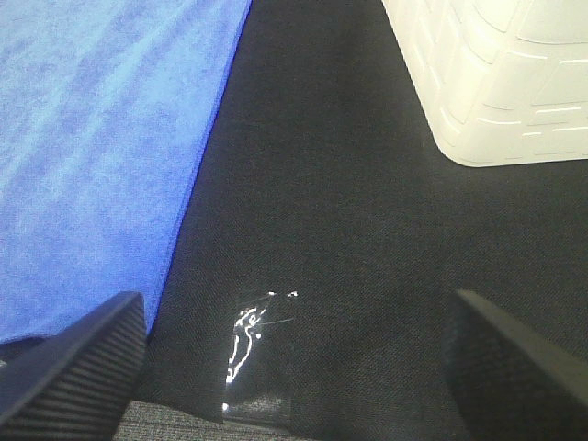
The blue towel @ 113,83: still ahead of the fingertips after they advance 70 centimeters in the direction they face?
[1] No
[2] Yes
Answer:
1
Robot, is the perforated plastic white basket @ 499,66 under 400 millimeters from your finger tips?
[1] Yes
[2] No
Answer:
1
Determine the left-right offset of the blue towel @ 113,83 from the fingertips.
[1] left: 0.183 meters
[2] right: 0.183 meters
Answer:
1
